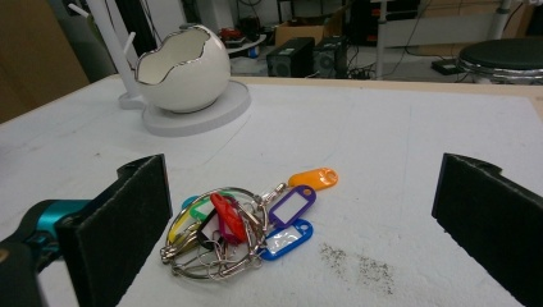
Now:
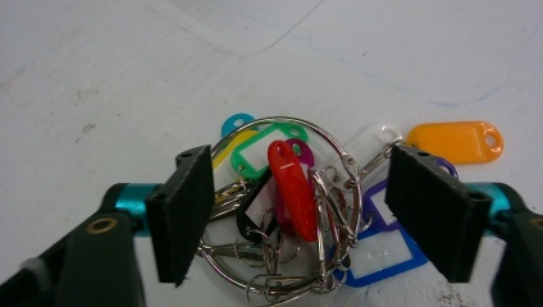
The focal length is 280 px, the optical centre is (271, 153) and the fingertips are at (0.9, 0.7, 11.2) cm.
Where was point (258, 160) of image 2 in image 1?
[206, 210]
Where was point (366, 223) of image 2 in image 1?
[271, 223]
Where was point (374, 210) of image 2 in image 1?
[276, 218]
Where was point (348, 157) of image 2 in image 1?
[256, 195]
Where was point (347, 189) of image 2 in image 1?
[259, 211]
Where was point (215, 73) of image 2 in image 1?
[173, 181]
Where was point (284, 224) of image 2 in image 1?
[227, 237]
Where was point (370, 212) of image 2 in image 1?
[274, 219]
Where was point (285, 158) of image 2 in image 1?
[221, 201]
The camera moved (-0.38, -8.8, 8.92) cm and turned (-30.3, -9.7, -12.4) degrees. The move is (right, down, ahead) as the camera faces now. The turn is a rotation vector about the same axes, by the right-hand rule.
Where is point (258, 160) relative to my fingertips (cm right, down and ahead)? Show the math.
Same point in image 1: (206, 210)
Lens distortion: small
With the camera's turn undone = (206, 210) rotated by (30.3, 9.7, 12.4) degrees = (259, 48)
Disparity in y = 48 − 160 = -112 px
Pixels from centre = 48 − 153 = -105 px
Depth = (focal length × move down − pixels from centre × move ahead) ÷ disparity = (280 × (-8.8) − (-105) × 8.92) ÷ (-112) = (-2464 − (-936.6)) ÷ (-112) = -1527.4 ÷ (-112) = 13.6 cm
Right of the camera = (x − centre x) × depth ÷ focal length = (258 − 271) × 13.6 ÷ 280 = -0.6 cm
Down from the camera = (y − centre y) × depth ÷ focal length = (160 − 153) × 13.6 ÷ 280 = 0.3 cm
From the fingertips = (right, down, depth) − fingertips = (-0.6, 0.3, 13.6) − (0.9, 0.7, 11.2) = (-1.5, -0.4, 2.4) cm
Between the fingers? no
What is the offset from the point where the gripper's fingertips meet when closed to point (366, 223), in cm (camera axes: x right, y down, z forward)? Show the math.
Same point in image 1: (271, 223)
Lens distortion: small
With the camera's turn undone = (271, 223) rotated by (30.3, 9.7, 12.4) degrees = (321, 76)
Disparity in y = 76 − 223 = -147 px
Pixels from centre = 76 − 153 = -77 px
Depth = (focal length × move down − pixels from centre × move ahead) ÷ disparity = (280 × (-8.8) − (-77) × 8.92) ÷ (-147) = (-2464 − (-686.84)) ÷ (-147) = -1777.16 ÷ (-147) = 12.1 cm
Right of the camera = (x − centre x) × depth ÷ focal length = (366 − 271) × 12.1 ÷ 280 = 4.1 cm
Down from the camera = (y − centre y) × depth ÷ focal length = (223 − 153) × 12.1 ÷ 280 = 3.0 cm
From the fingertips = (right, down, depth) − fingertips = (4.1, 3.0, 12.1) − (0.9, 0.7, 11.2) = (3.2, 2.3, 0.9) cm
Between the fingers? no
